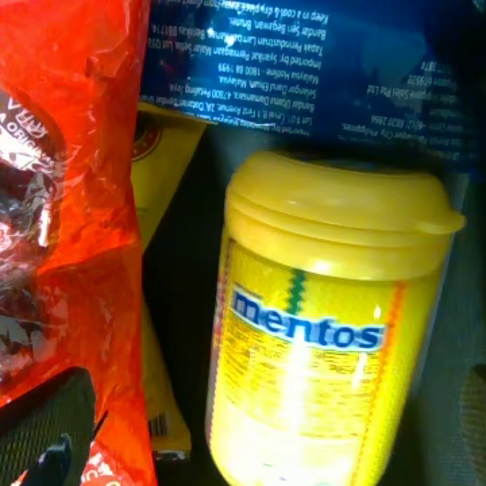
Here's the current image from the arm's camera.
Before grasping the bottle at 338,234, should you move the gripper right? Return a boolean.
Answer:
True
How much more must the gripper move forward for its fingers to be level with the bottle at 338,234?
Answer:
0.9 cm.
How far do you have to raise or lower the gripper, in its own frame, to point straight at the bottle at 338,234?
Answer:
Up 3.6 cm.
